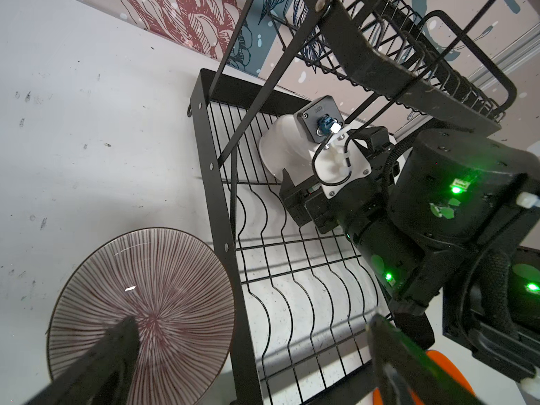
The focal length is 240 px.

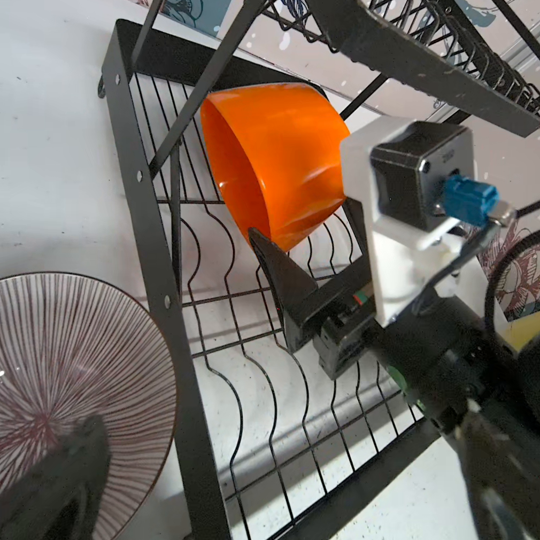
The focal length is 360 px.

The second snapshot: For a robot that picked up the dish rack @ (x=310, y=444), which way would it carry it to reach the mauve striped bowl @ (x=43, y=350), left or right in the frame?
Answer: Left
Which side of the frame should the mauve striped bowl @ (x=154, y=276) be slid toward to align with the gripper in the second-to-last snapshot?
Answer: Right
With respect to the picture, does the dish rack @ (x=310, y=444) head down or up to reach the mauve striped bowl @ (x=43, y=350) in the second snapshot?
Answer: Up
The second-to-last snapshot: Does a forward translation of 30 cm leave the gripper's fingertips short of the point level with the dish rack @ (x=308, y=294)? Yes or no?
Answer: No
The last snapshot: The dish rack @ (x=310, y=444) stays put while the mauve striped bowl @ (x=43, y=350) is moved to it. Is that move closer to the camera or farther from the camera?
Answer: Farther
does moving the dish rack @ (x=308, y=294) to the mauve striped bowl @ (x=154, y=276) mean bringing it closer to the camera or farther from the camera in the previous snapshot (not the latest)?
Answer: Closer
